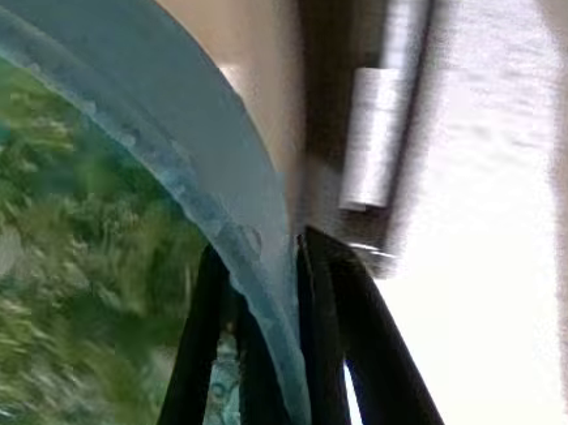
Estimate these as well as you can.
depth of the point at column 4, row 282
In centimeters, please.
15.5 centimeters

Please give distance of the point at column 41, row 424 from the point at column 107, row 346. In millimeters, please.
24 millimeters

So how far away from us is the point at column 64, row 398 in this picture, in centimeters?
16.2 centimeters

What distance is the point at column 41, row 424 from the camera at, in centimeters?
16.3 centimeters

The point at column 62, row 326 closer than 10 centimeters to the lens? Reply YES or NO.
NO

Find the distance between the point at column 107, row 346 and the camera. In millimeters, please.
158 millimeters

